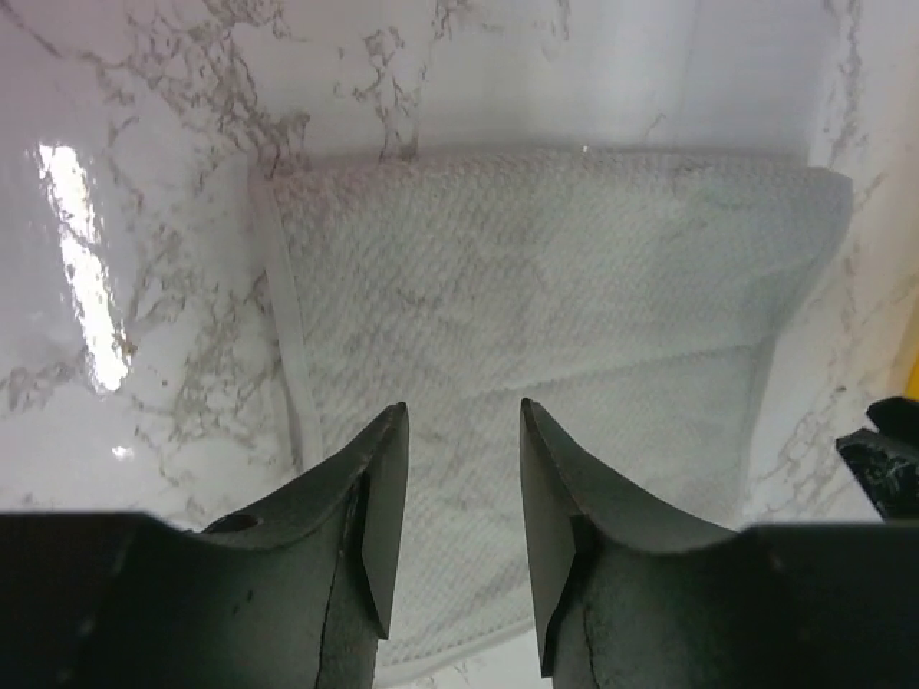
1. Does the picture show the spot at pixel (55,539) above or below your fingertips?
below
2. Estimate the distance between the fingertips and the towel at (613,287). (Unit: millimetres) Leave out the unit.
105
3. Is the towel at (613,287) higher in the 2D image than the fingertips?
yes
